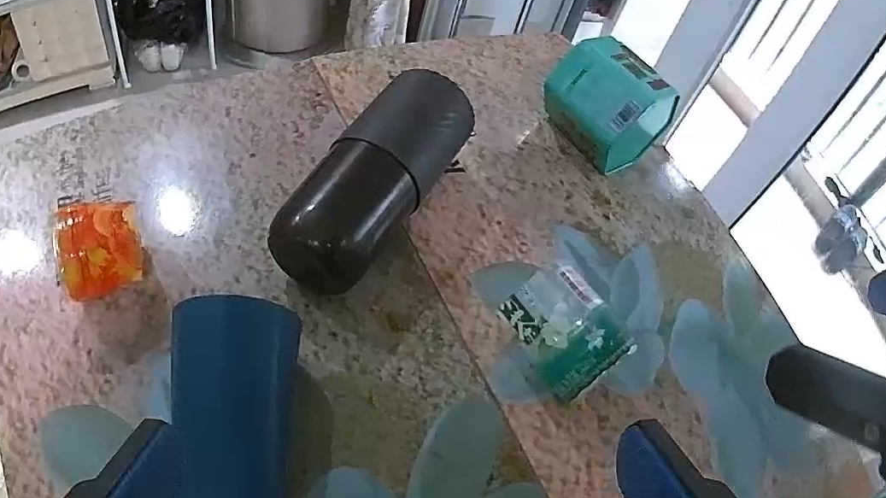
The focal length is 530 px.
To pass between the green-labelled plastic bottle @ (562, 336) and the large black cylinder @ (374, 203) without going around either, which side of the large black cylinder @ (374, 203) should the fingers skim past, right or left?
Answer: right
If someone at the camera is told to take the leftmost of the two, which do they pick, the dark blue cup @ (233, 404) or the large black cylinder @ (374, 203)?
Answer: the dark blue cup
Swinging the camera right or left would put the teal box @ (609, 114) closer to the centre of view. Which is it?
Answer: right
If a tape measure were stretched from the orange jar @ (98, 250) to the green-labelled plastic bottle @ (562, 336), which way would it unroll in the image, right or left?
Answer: right
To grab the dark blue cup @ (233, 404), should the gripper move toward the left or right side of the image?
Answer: left
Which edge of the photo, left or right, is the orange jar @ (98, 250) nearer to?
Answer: left
